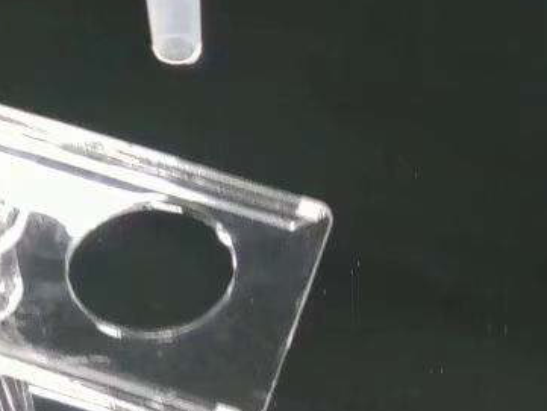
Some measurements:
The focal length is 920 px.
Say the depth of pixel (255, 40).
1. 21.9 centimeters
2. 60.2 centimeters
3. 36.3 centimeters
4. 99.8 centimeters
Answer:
2
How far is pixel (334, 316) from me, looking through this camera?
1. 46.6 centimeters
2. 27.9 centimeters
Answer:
1
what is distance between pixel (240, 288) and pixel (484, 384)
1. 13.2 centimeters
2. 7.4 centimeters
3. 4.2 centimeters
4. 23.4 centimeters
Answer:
4
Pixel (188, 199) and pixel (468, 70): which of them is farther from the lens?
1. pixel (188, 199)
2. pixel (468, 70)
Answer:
2
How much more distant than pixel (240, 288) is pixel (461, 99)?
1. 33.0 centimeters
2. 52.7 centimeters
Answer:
1
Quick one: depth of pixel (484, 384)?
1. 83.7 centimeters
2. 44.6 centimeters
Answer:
2
